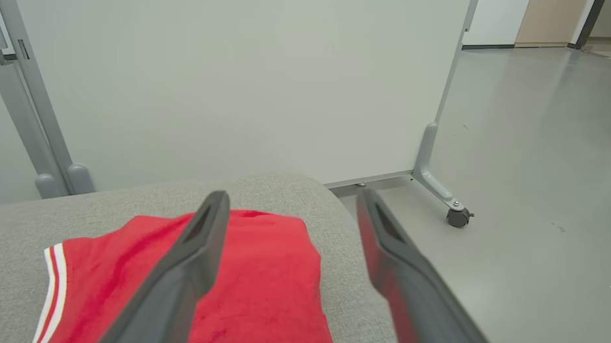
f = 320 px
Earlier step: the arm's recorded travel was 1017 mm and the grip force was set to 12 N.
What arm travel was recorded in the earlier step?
The recorded arm travel was 1017 mm.
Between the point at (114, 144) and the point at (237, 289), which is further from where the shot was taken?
point at (114, 144)
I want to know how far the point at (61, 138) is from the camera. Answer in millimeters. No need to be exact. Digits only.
611
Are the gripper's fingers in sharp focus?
No, the gripper's fingers look blurred.
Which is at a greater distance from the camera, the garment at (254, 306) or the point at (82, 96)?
point at (82, 96)
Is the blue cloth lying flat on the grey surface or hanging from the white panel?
The cloth is red, not blue, and it is lying on the grey surface.
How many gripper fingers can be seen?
Two fingers
